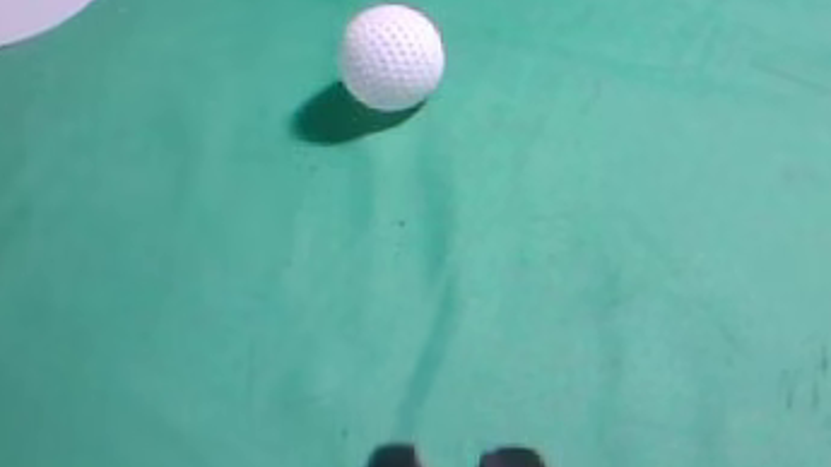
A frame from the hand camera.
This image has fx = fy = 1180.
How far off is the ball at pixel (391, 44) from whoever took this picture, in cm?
~43.8 cm

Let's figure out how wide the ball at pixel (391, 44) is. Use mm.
~39 mm

